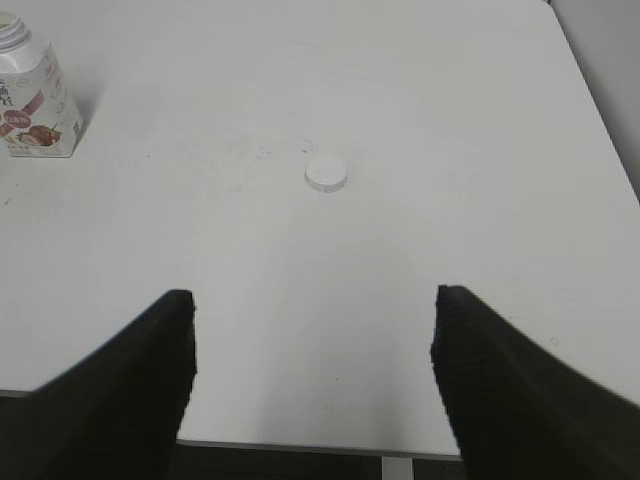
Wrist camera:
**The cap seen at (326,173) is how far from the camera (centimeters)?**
about 44.3cm

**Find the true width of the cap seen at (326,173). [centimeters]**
about 3.9cm

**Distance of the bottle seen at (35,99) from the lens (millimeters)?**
about 392mm

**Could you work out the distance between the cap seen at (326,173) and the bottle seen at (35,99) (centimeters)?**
about 24.2cm

